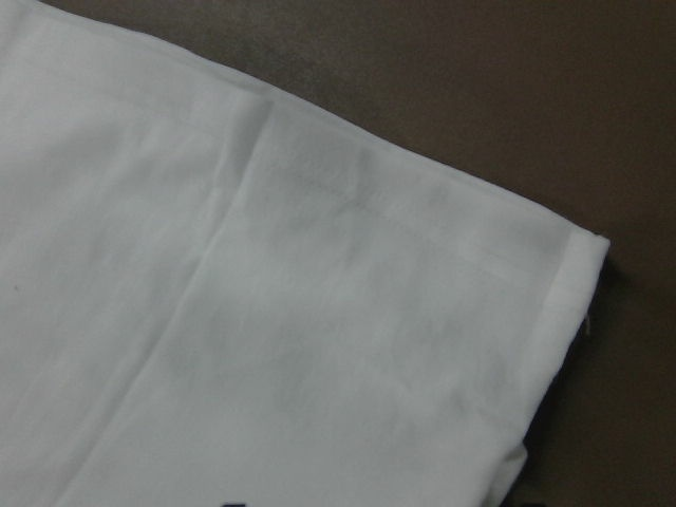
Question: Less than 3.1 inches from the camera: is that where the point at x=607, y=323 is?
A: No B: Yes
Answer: A

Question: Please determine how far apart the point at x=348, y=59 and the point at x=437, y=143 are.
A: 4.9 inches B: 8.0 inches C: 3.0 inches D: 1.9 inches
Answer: D

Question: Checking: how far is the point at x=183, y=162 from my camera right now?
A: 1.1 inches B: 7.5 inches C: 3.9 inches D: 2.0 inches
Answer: B

